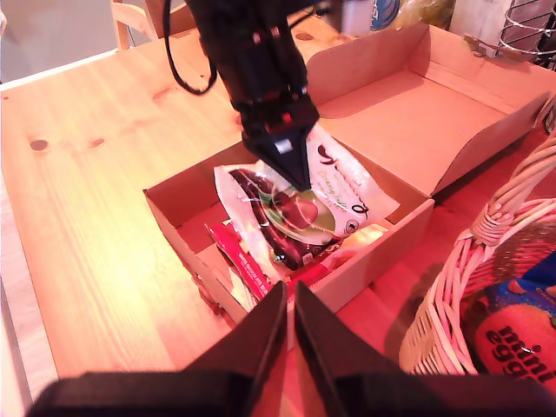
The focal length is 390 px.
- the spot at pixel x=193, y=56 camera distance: 71 cm
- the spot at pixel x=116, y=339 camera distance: 35 cm
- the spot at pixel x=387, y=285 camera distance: 37 cm
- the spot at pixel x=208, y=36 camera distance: 26 cm
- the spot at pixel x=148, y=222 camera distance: 44 cm
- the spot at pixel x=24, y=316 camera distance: 37 cm
